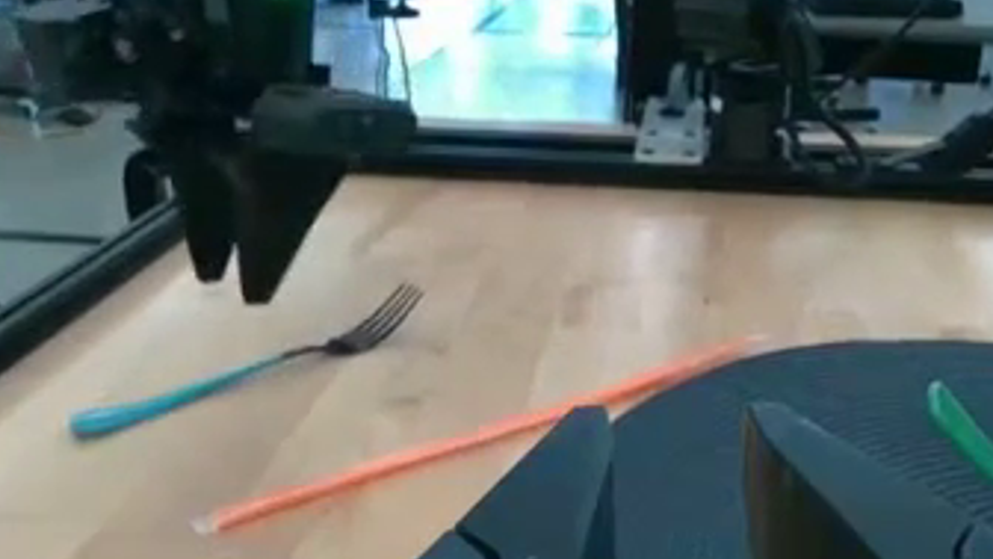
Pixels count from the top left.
Prompt: If the orange stick seen at (x=234, y=516) got shoved away from the green utensil seen at (x=950, y=418), would it move to the right from the camera's view?
Response: no

Prompt: Between the claim that the blue-handled fork seen at (x=104, y=421) is further left than the green utensil seen at (x=950, y=418) and the claim that the green utensil seen at (x=950, y=418) is further left than the blue-handled fork seen at (x=104, y=421), which is mistaken, the second claim or the first claim?
Response: the second claim

Prompt: After a horizontal flip of this photo, the blue-handled fork seen at (x=104, y=421) would be on which side of the gripper: right or left?
Response: right

